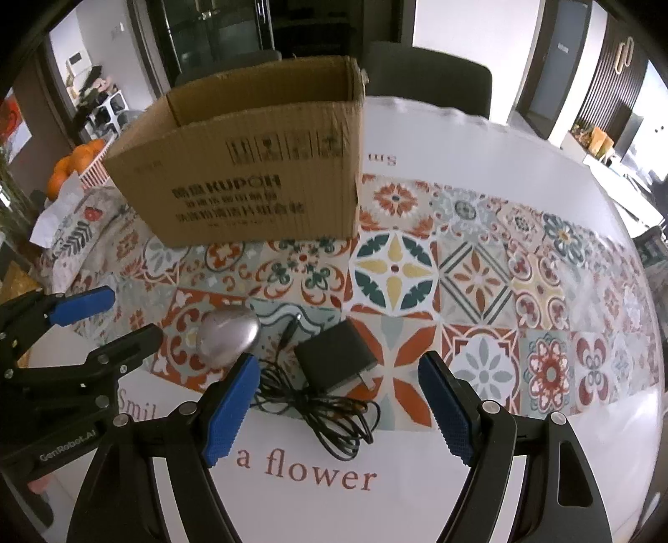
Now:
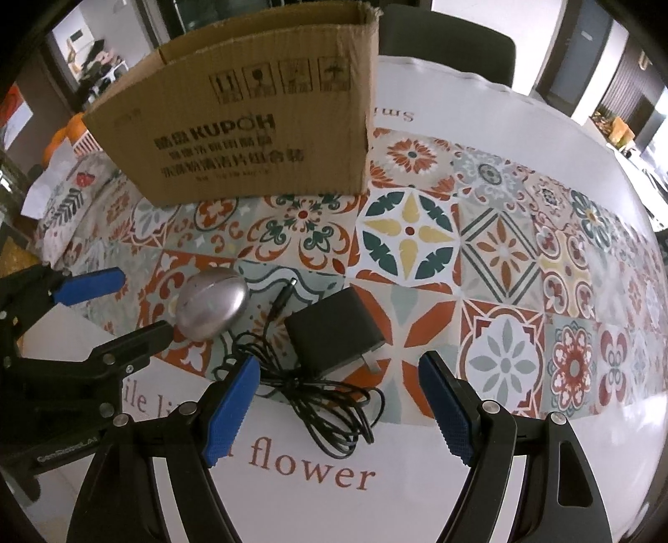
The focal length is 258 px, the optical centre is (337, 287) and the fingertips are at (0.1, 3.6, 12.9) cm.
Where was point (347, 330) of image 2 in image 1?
[345, 353]
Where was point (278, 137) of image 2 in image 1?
[282, 193]
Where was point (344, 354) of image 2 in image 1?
[344, 374]
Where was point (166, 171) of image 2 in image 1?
[180, 217]
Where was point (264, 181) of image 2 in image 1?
[269, 228]
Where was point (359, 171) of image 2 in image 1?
[350, 220]
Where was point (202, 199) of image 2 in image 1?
[211, 241]
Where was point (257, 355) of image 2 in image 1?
[270, 377]
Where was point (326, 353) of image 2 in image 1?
[329, 373]
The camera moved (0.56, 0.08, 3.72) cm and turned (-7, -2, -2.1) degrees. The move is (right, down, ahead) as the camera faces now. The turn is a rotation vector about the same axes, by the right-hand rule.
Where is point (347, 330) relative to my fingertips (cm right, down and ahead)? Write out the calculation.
Same point in image 1: (345, 353)
Lens distortion: small
With the camera's turn undone = (345, 353) rotated by (7, 2, 2.1) degrees = (352, 321)
Shift in y = 321 - 330 = -9 px, too small to triangulate
Estimated depth ≈ 15.2 cm
Right of the camera = (x - centre x) * depth / focal length = (347 - 337) * 15.2 / 258 = 0.6 cm
Down from the camera = (y - centre y) * depth / focal length = (330 - 287) * 15.2 / 258 = 2.5 cm
Offset = (right, down, depth) - fingertips = (0.6, 2.5, 15.2) - (0.1, 3.6, 12.9) = (0.5, -1.1, 2.3) cm
Between the fingers? no
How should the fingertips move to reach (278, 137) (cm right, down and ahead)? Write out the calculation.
Same point in image 1: (282, 193)
Lens distortion: too large to triangulate
Estimated depth ≈ 15.1 cm
Right of the camera ≈ -4.0 cm
Down from the camera ≈ -10.3 cm
Offset = (right, down, depth) - fingertips = (-4.0, -10.3, 15.1) - (0.1, 3.6, 12.9) = (-4.1, -13.9, 2.2) cm
Between the fingers? no
